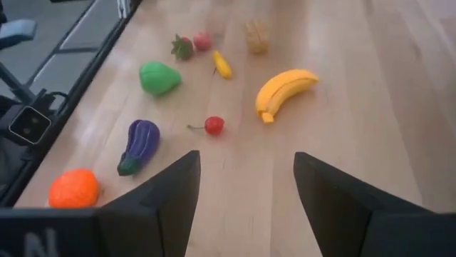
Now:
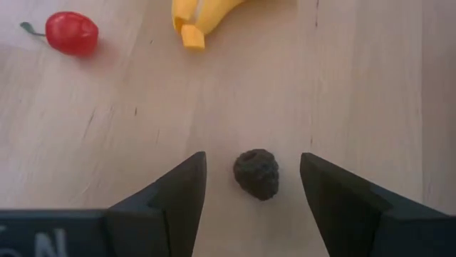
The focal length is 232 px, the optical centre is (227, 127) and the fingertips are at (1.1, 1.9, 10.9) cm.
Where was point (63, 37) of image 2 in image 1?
[211, 127]
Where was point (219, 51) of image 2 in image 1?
[280, 122]
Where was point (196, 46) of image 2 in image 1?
[270, 121]
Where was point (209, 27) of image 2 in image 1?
[274, 112]
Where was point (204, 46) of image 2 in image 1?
[273, 121]
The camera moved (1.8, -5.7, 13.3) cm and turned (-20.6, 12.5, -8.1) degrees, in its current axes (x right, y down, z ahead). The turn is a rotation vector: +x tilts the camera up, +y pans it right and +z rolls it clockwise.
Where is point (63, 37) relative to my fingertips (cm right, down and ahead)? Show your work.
In image 1: (211, 127)
Lens distortion: small
Corrected for the turn = (211, 127) rotated by (20.6, -12.5, 8.1) degrees = (162, 31)
Shift in x = 162 - 63 = 99 px
Pixels from centre = 162 - 227 = -65 px
Depth = (focal length × move right - pixels from centre × move ahead) / shift = (232 × 1.8 - (-65) × 13.3) / 99 = (417.6 - (-864.5)) / 99 = 1282.1 / 99 = 13.0 cm
Right of the camera = (x - centre x) × depth / focal length = (63 - 227) × 13.0 / 232 = -9.2 cm
Down from the camera = (y - centre y) × depth / focal length = (37 - 127) × 13.0 / 232 = -5.0 cm
Offset = (right, down, depth) - fingertips = (-9.2, -5.0, 13.0) - (1.1, 1.9, 10.9) = (-10.3, -6.9, 2.1) cm
Would closing now pinch that exact spot? no
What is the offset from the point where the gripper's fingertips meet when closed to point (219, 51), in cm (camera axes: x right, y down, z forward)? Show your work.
In image 1: (280, 122)
Lens distortion: small, but the parallax is too slight for a reliable depth
Depth ≈ 15.2 cm
Right of the camera = (x - centre x) × depth / focal length = (219 - 227) × 15.2 / 232 = -0.5 cm
Down from the camera = (y - centre y) × depth / focal length = (51 - 127) × 15.2 / 232 = -5.0 cm
Offset = (right, down, depth) - fingertips = (-0.5, -5.0, 15.2) - (1.1, 1.9, 10.9) = (-1.6, -6.9, 4.3) cm
Would closing now pinch that exact spot? no
